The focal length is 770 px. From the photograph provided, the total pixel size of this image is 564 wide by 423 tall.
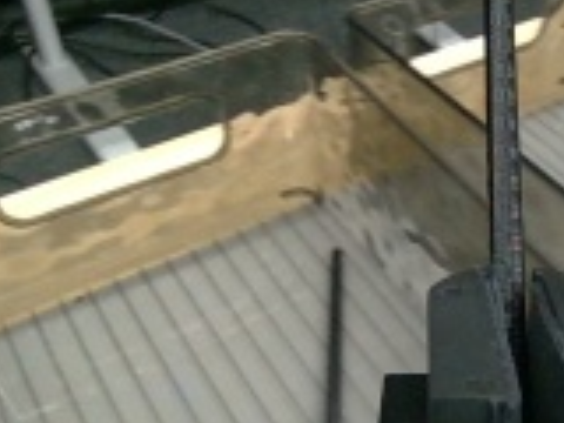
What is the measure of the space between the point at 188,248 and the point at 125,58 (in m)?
1.42

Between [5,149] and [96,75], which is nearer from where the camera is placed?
[5,149]

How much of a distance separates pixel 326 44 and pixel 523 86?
0.14 meters

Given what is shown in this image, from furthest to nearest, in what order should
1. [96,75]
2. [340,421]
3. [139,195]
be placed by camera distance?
[96,75]
[139,195]
[340,421]

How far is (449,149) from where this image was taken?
25.5 cm

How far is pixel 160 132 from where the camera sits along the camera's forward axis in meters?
0.29

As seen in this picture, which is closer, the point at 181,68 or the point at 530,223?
the point at 530,223

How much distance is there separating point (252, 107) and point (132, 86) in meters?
0.05

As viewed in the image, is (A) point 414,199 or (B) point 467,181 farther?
(A) point 414,199

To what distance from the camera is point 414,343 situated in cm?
27.3

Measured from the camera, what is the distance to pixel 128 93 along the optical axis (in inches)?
10.85

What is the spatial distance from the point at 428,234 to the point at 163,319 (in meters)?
0.10

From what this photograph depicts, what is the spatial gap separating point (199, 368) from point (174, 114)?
9.0 cm

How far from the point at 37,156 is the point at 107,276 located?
51mm

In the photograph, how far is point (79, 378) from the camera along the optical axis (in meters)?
0.27

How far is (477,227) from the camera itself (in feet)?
0.76

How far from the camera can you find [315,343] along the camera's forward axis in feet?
0.91

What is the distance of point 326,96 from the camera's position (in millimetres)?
300

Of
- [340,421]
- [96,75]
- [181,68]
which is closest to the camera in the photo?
[340,421]

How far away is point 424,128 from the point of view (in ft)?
0.87

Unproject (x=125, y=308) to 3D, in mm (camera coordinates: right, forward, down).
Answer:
(-56, 296, 36)

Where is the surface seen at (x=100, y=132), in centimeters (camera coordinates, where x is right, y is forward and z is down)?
(-6.0, 28.6, -2.6)

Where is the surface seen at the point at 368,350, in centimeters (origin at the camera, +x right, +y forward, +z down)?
(3.1, 27.2, 5.0)
